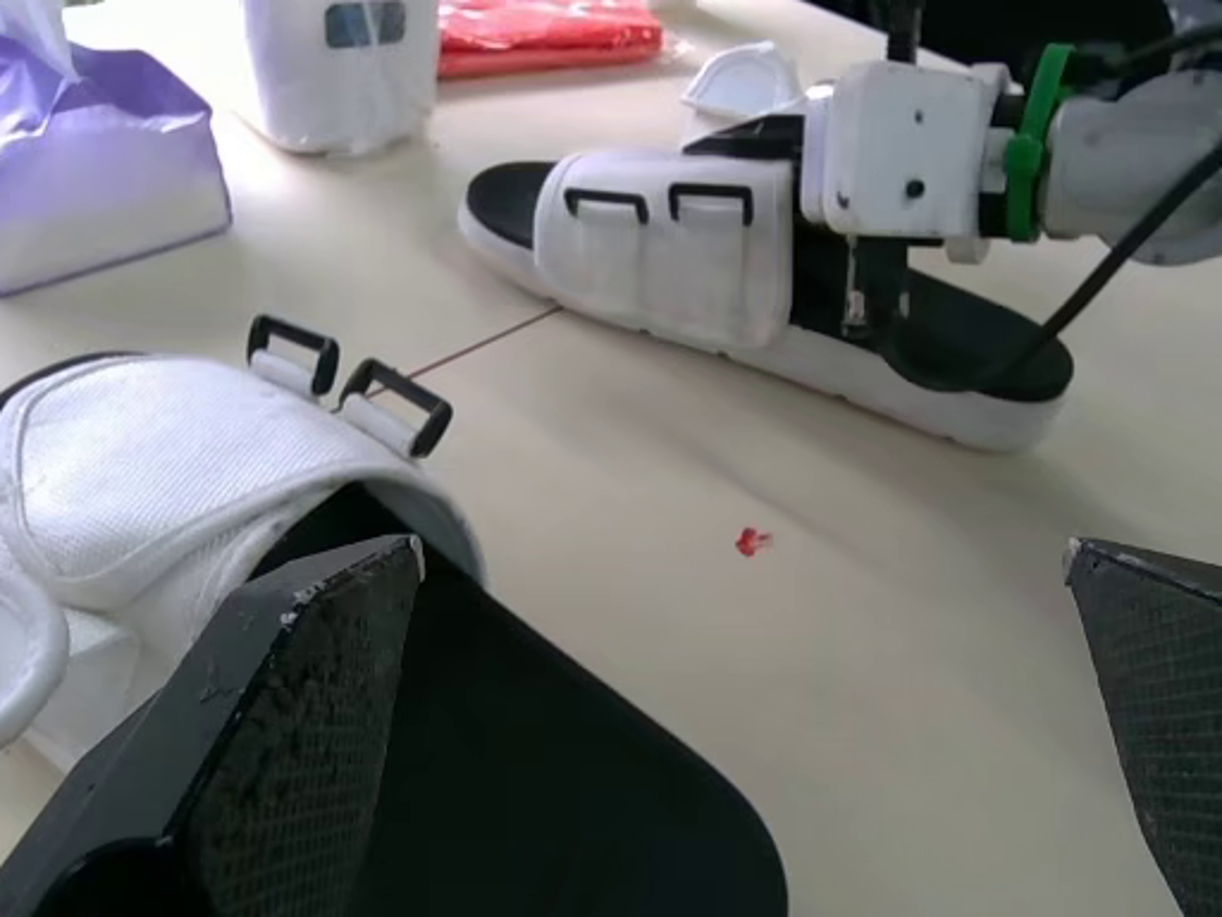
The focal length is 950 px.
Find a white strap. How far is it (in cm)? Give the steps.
Pixel: (667, 244)
Edge pixels: (663, 151), (663, 335)
Size in the image = 335 − 151 = 184 px
True size ≈ 6.6 cm
Depth = focal length × true size / size in the image = 950 × 6.6 / 184 = 34.1 cm
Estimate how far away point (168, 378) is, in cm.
22.2
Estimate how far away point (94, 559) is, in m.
0.175
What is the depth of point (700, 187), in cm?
32.6
